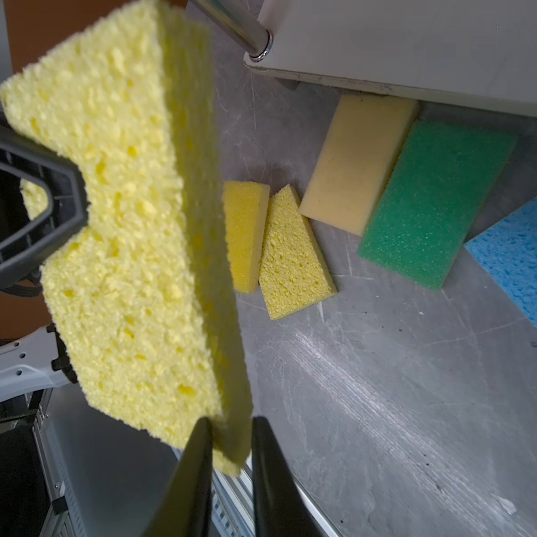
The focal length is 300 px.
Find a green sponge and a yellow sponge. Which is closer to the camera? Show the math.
Green sponge: at (451, 163), depth ≈ 23.0 cm
Yellow sponge: at (296, 282), depth ≈ 31.6 cm
Depths: 23.0 < 31.6
Closer: green sponge
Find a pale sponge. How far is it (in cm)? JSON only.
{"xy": [114, 99], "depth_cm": 7.5}
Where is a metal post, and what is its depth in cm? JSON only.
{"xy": [233, 19], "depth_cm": 27.4}
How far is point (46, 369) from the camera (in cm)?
35.4
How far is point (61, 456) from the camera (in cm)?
69.8
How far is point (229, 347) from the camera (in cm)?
9.0
